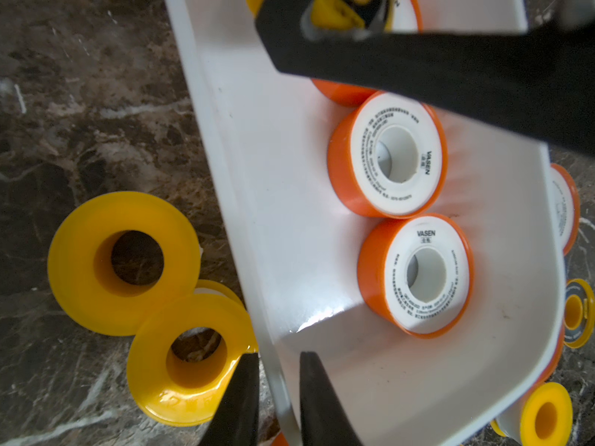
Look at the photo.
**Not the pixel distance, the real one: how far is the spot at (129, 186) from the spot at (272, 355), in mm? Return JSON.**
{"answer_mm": 105}

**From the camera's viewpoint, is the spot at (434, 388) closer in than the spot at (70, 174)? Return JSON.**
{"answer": false}

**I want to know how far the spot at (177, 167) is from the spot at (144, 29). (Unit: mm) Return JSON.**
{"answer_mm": 69}

